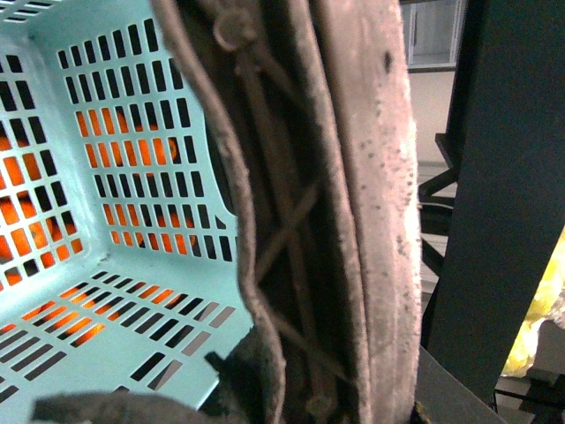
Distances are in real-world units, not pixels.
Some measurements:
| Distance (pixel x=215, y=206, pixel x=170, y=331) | 0.101 m. |
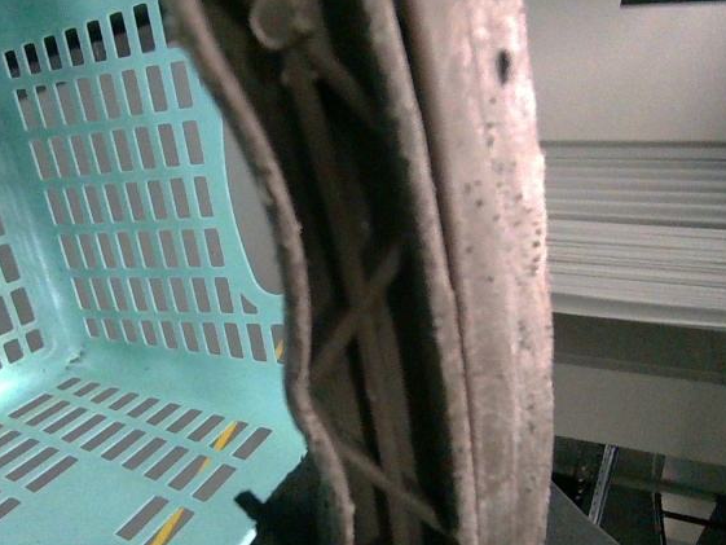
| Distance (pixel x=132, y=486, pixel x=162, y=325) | 0.100 m. |
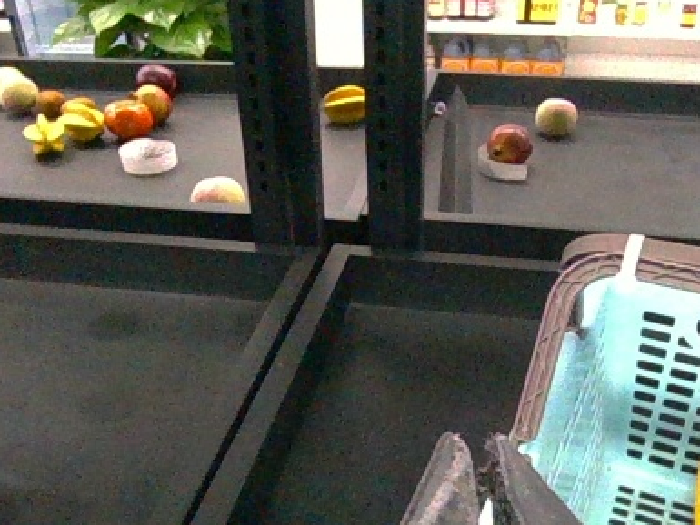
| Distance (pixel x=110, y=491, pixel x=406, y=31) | 0.549 m. |
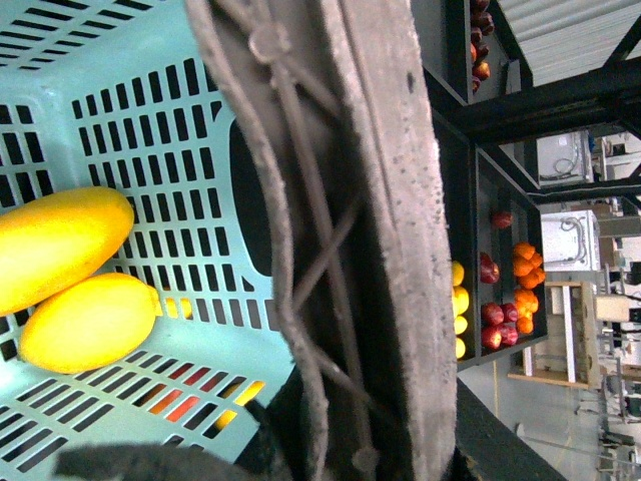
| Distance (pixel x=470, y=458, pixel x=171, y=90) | 0.268 m. |
